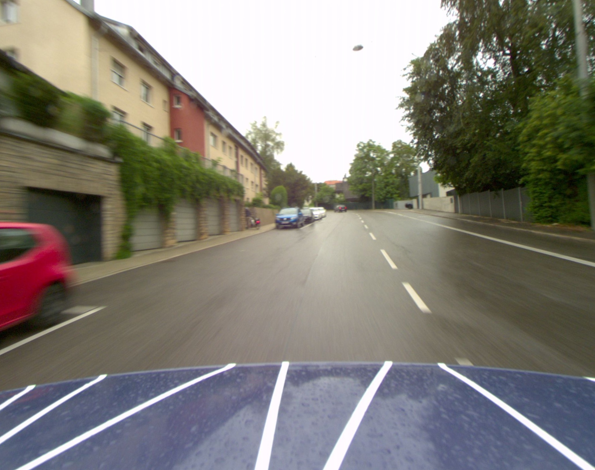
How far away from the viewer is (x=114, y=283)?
7.23 metres

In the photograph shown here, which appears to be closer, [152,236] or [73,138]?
[73,138]

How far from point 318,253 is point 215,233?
340 inches

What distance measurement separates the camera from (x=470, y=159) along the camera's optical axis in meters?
18.1

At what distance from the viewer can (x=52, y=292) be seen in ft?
14.3

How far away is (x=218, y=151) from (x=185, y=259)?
74.8ft

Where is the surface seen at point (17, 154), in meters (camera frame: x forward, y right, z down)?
(6.61, -6.45, -1.85)

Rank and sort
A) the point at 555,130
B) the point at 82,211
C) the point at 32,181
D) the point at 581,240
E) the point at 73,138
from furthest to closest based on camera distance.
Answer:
1. the point at 555,130
2. the point at 581,240
3. the point at 82,211
4. the point at 73,138
5. the point at 32,181

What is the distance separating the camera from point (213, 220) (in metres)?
17.0

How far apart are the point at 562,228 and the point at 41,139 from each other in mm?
18143

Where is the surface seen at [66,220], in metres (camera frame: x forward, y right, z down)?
(8.35, -6.57, -0.42)

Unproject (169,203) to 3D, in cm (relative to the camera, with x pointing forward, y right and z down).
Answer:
(1198, -518, -127)

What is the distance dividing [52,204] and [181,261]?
3785 mm

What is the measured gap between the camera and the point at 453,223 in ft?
63.7

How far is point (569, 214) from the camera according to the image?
1277 cm

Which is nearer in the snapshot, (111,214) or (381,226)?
(111,214)

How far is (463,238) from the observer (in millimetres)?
13161

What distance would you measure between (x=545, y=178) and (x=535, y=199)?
2973mm

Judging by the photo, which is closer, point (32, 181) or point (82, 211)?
point (32, 181)

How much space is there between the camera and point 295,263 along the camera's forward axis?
9236 mm

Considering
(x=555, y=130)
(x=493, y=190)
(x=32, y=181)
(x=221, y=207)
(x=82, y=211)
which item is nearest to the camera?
(x=32, y=181)

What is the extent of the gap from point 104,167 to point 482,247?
41.5ft

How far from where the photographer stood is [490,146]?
16633 mm
